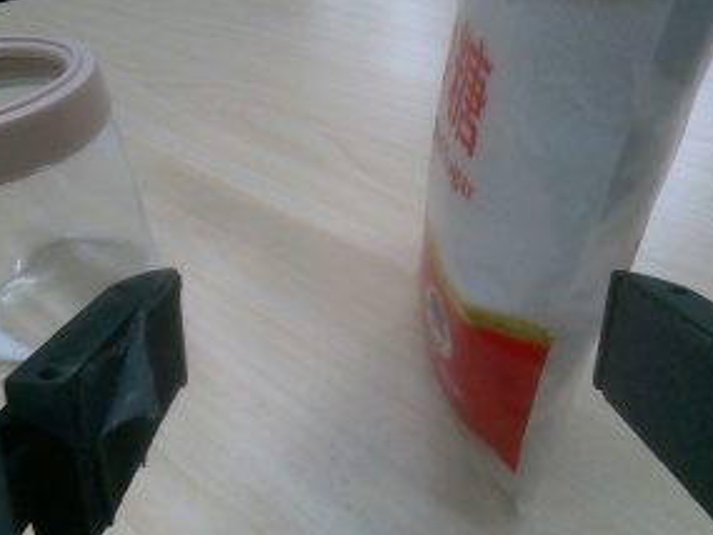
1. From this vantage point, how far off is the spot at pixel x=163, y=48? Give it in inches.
16.6 in
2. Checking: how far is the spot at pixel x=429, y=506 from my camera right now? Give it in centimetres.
15.9 cm
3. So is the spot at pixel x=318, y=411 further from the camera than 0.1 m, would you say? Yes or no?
yes
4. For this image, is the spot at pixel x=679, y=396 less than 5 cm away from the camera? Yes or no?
no
